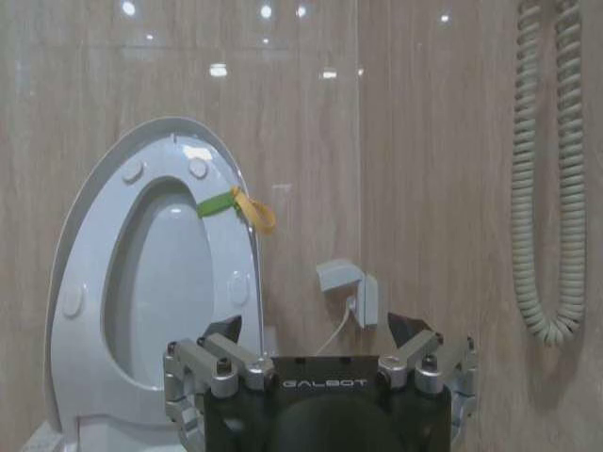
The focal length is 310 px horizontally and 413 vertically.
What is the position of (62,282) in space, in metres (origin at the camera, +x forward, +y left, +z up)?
(0.547, 0.445, -0.075)

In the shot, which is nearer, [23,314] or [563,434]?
[563,434]

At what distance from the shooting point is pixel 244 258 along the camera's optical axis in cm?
57.2

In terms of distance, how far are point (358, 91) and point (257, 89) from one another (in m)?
0.306

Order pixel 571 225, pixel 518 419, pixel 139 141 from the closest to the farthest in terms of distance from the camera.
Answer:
pixel 571 225
pixel 518 419
pixel 139 141

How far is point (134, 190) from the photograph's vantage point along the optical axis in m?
0.598

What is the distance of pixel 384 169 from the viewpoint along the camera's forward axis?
71.8cm

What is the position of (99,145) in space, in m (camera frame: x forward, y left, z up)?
(0.844, 0.579, 0.177)

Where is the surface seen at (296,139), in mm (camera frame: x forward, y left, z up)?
(913, 24, 202)

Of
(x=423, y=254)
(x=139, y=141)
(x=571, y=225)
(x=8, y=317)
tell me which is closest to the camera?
(x=571, y=225)

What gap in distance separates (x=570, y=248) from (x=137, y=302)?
2.175 ft

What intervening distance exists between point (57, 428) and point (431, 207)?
0.711 m

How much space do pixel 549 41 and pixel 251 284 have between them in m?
0.474

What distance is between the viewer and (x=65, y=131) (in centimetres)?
83.3

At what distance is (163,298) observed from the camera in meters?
0.609

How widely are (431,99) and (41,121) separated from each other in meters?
0.995

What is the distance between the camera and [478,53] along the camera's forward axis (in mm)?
382

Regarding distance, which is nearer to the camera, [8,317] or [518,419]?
[518,419]

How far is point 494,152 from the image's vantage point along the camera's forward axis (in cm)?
35.3

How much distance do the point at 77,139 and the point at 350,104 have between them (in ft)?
2.584

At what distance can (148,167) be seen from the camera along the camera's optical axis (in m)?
0.612

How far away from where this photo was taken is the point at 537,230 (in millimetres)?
276
